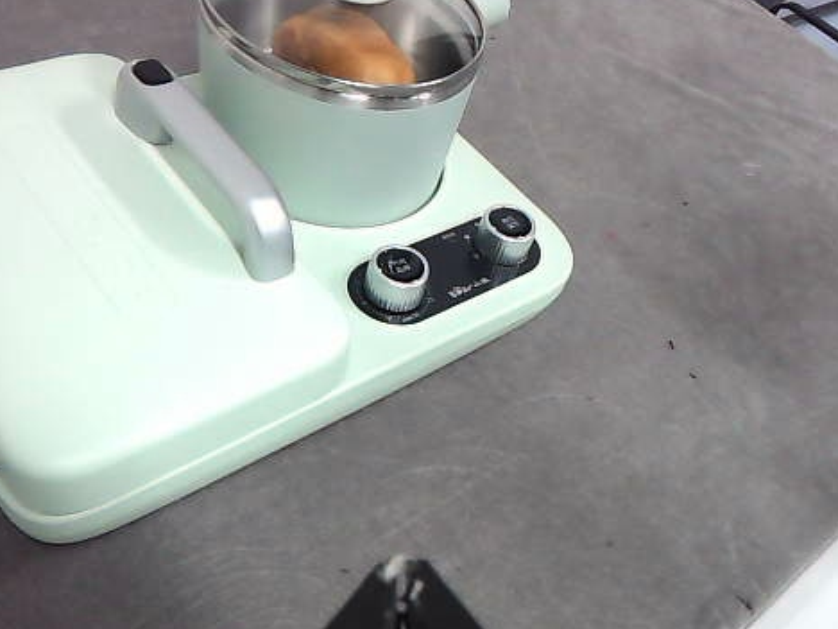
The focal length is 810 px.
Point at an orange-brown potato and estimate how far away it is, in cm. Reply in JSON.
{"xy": [335, 42], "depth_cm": 45.0}
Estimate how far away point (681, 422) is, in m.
0.52
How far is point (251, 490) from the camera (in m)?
0.42
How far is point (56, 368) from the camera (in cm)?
33.5
